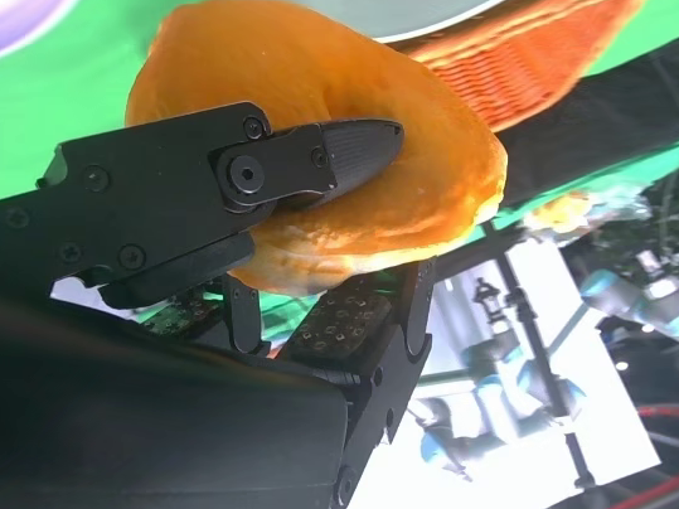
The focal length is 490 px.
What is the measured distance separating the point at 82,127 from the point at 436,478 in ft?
5.623

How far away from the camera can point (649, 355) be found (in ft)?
14.614

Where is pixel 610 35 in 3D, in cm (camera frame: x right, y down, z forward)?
(19.5, -15.7, 34.6)

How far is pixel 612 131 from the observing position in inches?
34.93

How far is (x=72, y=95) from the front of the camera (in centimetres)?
31.4

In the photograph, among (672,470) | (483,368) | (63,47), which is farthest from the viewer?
(672,470)

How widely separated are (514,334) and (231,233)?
146.0 cm

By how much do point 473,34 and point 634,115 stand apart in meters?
0.810

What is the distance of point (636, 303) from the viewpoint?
4.128ft

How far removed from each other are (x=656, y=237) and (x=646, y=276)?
0.305ft

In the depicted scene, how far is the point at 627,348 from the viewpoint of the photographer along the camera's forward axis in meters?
4.506

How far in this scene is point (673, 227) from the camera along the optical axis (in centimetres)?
342.8

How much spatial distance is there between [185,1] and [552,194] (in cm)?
80.2

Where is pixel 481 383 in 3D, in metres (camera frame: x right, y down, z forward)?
(0.402, 0.365, 1.361)

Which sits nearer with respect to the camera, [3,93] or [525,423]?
[3,93]

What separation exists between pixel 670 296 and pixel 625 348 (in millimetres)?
4060

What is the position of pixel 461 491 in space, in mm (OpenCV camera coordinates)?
(435, 847, 1703)

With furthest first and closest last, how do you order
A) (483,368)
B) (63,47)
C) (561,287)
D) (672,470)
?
1. (672,470)
2. (561,287)
3. (483,368)
4. (63,47)

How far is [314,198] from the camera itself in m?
0.092

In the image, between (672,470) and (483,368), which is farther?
(672,470)

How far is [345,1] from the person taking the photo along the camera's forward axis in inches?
10.66

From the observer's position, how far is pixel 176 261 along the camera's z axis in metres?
0.076

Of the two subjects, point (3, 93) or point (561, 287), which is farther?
point (561, 287)
